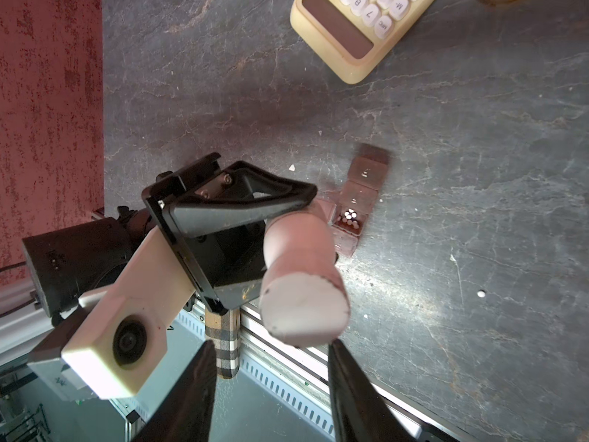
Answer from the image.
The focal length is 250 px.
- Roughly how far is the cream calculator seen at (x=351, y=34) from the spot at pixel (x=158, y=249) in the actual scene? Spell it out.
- Twenty-nine centimetres
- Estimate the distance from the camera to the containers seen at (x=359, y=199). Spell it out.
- Thirty-one centimetres
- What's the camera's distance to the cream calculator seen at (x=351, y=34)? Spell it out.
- Twenty-eight centimetres
